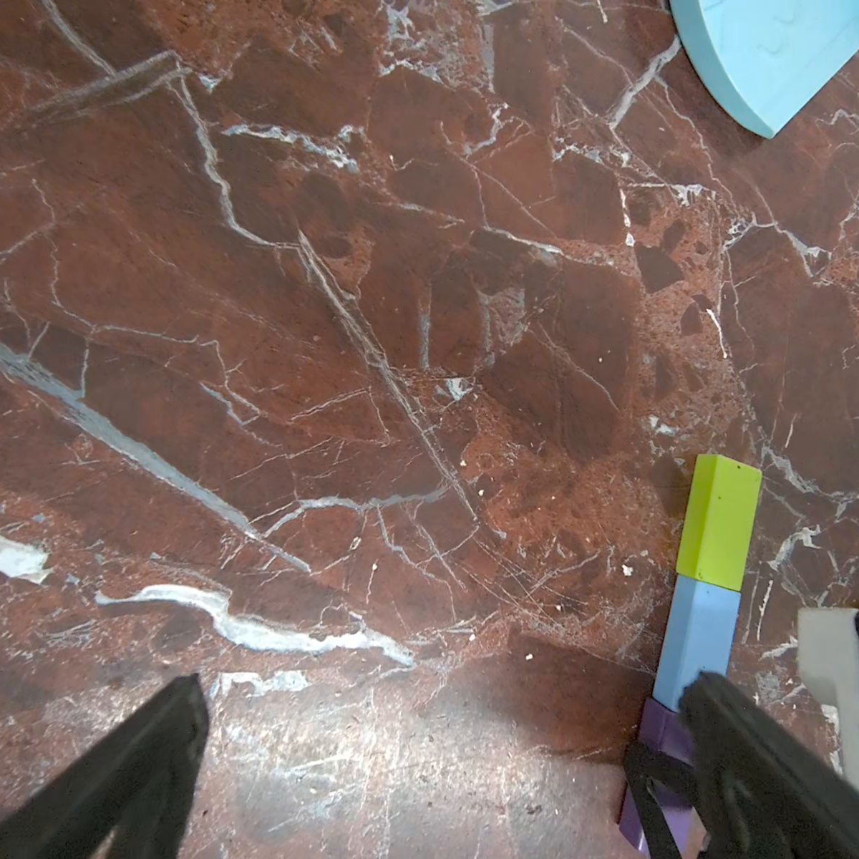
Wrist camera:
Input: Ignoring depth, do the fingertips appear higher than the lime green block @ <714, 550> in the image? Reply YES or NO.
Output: NO.
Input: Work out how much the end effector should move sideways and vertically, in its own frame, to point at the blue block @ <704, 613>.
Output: Aligning the claw with the blue block @ <704, 613> in the end effector's frame takes 12.8 cm to the right and 9.7 cm down.
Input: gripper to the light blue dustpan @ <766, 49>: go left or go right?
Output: I'd say right.
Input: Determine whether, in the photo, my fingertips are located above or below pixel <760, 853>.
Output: In the photo, the fingertips are above pixel <760, 853>.
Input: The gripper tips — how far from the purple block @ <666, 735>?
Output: Looks like 19.2 cm.
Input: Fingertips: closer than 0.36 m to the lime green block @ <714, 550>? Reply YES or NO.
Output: YES
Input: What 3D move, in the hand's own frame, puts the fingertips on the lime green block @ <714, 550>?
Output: In the end effector's own frame, reaching the lime green block @ <714, 550> takes a move of 13.4 cm to the right, 7.2 cm down and 12.7 cm forward.
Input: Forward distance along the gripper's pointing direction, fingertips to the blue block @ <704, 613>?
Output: That'd be 11.2 cm.
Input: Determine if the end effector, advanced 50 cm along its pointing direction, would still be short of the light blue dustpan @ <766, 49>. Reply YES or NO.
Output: NO
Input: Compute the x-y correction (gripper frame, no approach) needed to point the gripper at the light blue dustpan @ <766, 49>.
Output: It's 18.5 cm to the right and 14.5 cm up.
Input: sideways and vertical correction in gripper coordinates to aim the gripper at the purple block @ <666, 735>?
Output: To line the gripper up with the purple block @ <666, 735> in its own frame, it should move 10.5 cm to the right and 13.9 cm down.
